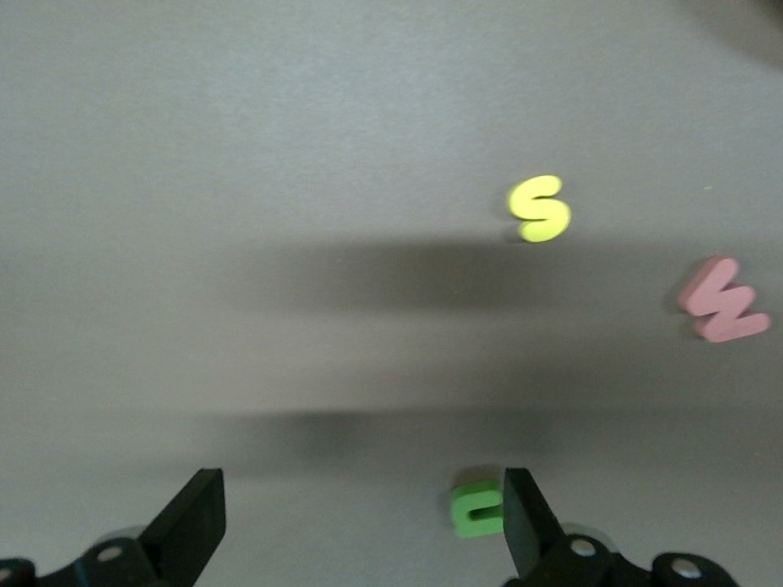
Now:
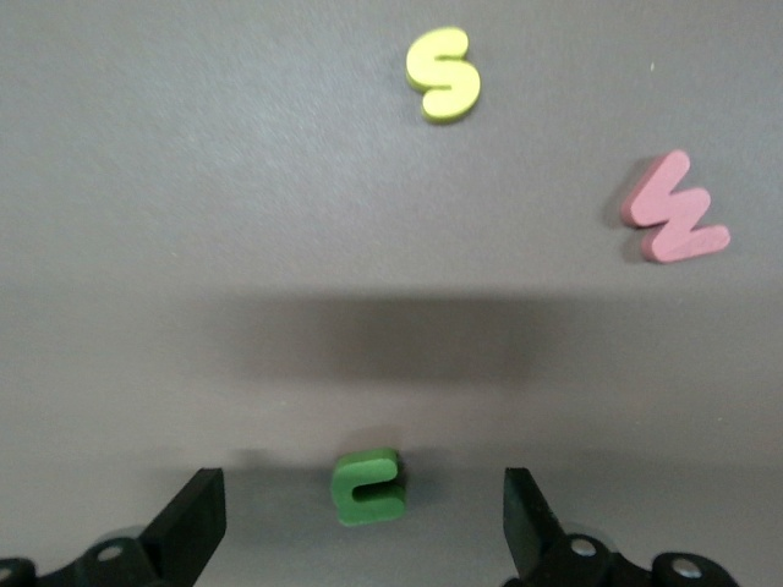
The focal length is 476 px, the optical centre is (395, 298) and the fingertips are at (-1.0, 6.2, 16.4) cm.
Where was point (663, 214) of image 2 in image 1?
[714, 307]
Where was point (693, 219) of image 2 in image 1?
[739, 309]
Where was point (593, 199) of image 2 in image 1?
[656, 293]
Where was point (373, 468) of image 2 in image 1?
[484, 497]
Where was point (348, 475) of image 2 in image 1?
[465, 502]
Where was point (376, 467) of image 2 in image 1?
[486, 496]
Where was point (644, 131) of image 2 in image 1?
[699, 239]
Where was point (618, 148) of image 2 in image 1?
[677, 254]
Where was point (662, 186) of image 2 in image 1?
[714, 285]
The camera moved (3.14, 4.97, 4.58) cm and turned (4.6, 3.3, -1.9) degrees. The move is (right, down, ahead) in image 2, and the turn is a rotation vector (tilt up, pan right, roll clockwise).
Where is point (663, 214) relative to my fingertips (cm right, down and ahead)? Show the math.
Same point in image 1: (714, 307)
Lens distortion: small
With the camera's turn undone = (714, 307) rotated by (-4.6, -3.3, 1.9) degrees = (676, 354)
Shift in y = 354 - 214 = 140 px
Pixels from centre = 354 - 298 = 56 px
Depth = (focal length × move down - pixels from centre × move ahead) / shift = (476 × 4.97 - 56 × 4.58) / 140 = (2365.72 - 256.48) / 140 = 2109.24 / 140 = 15.1 cm
Right of the camera = (x - centre x) × depth / focal length = (663 - 395) × 15.1 / 476 = 8.5 cm
Down from the camera = (y - centre y) × depth / focal length = (214 - 298) × 15.1 / 476 = -2.7 cm
Offset = (right, down, depth) - fingertips = (8.5, -2.7, 15.1) - (-1.0, 6.2, 16.4) = (9.5, -8.9, -1.3) cm
Would the fingertips close on that exact spot? no
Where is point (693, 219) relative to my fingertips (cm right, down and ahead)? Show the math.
Same point in image 1: (739, 309)
Lens distortion: small
With the camera's turn undone = (739, 309) rotated by (-4.6, -3.3, 1.9) degrees = (700, 357)
Shift in y = 357 - 219 = 138 px
Pixels from centre = 357 - 298 = 59 px
Depth = (focal length × move down - pixels from centre × move ahead) / shift = (476 × 4.97 - 59 × 4.58) / 138 = (2365.72 - 270.22) / 138 = 2095.5 / 138 = 15.2 cm
Right of the camera = (x - centre x) × depth / focal length = (693 - 395) × 15.2 / 476 = 9.5 cm
Down from the camera = (y - centre y) × depth / focal length = (219 - 298) × 15.2 / 476 = -2.5 cm
Offset = (right, down, depth) - fingertips = (9.5, -2.5, 15.2) - (-1.0, 6.2, 16.4) = (10.5, -8.7, -1.2) cm
Would the fingertips close on that exact spot? no
